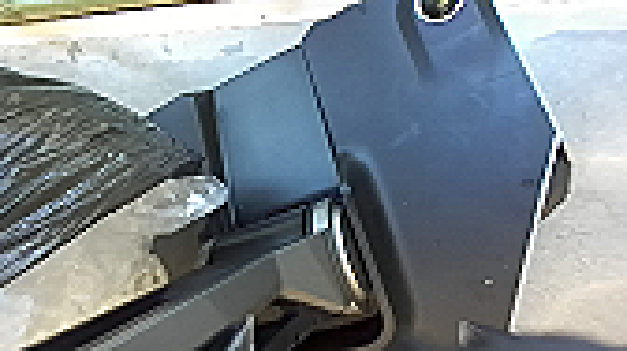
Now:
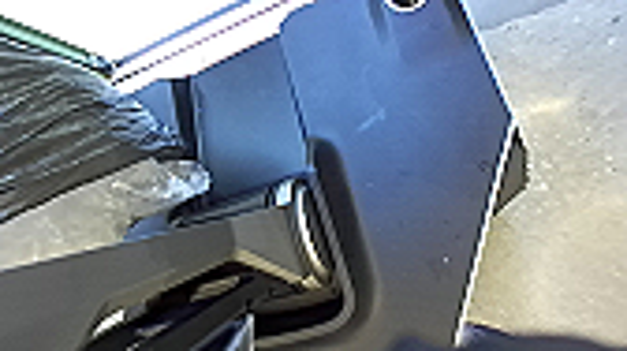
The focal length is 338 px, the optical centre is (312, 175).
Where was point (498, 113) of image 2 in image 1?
[541, 125]
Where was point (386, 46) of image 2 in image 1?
[415, 59]
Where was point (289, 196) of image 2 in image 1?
[326, 220]
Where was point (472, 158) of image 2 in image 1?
[514, 173]
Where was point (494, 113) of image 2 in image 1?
[536, 125]
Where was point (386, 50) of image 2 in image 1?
[416, 63]
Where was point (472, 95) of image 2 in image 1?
[511, 106]
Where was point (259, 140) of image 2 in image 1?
[286, 158]
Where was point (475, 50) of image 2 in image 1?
[512, 59]
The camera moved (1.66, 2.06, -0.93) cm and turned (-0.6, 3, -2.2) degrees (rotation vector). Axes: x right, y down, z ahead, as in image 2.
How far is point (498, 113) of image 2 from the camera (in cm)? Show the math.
Same point in image 1: (541, 125)
Lens distortion: small
With the camera's turn undone = (541, 125) rotated by (0.6, -3, 2.2) degrees = (518, 131)
Shift in x = 518 − 498 = 20 px
Pixels from centre = 518 − 312 = 206 px
Depth = (focal length × move right − pixels from centre × move ahead) / shift = (338 × 1.66 − 206 × (-0.93)) / 20 = (561.08 − (-191.58)) / 20 = 752.66 / 20 = 37.6 cm
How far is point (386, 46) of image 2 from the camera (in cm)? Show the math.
Same point in image 1: (415, 59)
Lens distortion: small
With the camera's turn undone = (415, 59) rotated by (0.6, -3, 2.2) degrees = (401, 60)
Shift in x = 401 − 386 = 15 px
Pixels from centre = 401 − 312 = 89 px
Depth = (focal length × move right − pixels from centre × move ahead) / shift = (338 × 1.66 − 89 × (-0.93)) / 15 = (561.08 − (-82.77)) / 15 = 643.85 / 15 = 42.9 cm
